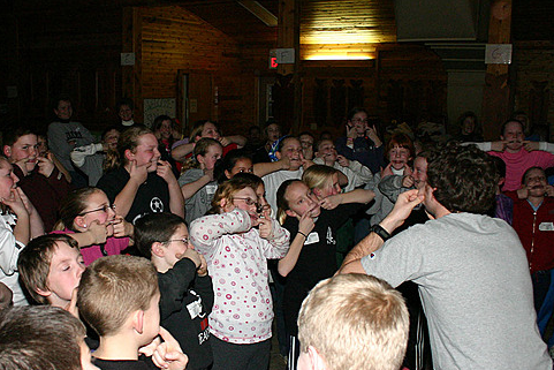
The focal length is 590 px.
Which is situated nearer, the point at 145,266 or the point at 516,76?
the point at 145,266

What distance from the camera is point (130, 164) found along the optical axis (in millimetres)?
3945

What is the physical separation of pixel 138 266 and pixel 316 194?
2.29 meters

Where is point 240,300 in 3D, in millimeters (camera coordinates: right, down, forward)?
(-199, 619, 3160)

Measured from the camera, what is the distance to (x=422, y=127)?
11.3 meters

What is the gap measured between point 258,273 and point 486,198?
144cm

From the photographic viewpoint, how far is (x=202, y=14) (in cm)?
1350

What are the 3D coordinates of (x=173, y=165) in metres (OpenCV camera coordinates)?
(-1.07, -0.20, 6.03)

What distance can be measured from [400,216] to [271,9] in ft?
37.5

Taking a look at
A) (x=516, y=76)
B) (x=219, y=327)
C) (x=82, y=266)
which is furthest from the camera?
(x=516, y=76)

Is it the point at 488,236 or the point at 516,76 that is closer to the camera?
the point at 488,236

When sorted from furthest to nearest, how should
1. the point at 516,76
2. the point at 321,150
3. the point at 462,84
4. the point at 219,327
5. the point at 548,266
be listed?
1. the point at 516,76
2. the point at 462,84
3. the point at 321,150
4. the point at 548,266
5. the point at 219,327

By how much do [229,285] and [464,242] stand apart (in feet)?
4.69

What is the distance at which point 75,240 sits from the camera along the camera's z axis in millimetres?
2681

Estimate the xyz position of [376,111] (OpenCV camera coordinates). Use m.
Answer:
(2.16, -1.62, 13.29)

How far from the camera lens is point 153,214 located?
2.86 m

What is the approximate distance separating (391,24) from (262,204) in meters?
9.90

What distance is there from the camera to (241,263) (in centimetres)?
325

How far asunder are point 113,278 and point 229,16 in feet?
40.7

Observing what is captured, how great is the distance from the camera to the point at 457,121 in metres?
10.2

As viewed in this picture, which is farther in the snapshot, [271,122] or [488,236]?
[271,122]

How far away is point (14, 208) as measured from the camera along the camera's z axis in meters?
3.27

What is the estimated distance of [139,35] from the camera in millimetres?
11277
